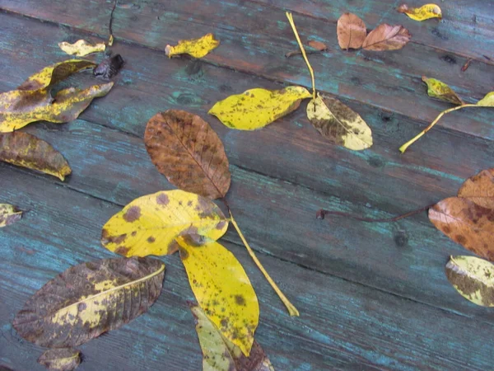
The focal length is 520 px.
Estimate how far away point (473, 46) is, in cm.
46.6
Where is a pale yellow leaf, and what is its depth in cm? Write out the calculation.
Pixel: (258, 106)
Edge pixels: (210, 114), (310, 95)
Apparent size = sqrt((310 - 210)^2 + (114 - 95)^2) = 102 px
Real size ≈ 8.1 cm
Distance = focal length * real size / apparent size = 520 * 8.1 / 102 = 41.3 cm
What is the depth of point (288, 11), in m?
0.478
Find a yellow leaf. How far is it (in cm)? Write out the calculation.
Pixel: (162, 223)
Edge pixels: (101, 236), (220, 211)
Apparent size = sqrt((220 - 101)^2 + (236 - 211)^2) = 122 px
Real size ≈ 8.5 cm
Distance = focal length * real size / apparent size = 520 * 8.5 / 122 = 36.2 cm
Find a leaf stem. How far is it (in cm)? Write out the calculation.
Pixel: (264, 272)
Edge pixels: (228, 210), (295, 316)
Apparent size = sqrt((295 - 228)^2 + (316 - 210)^2) = 125 px
Real size ≈ 8.5 cm
Distance = focal length * real size / apparent size = 520 * 8.5 / 125 = 35.4 cm
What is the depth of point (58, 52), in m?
0.445
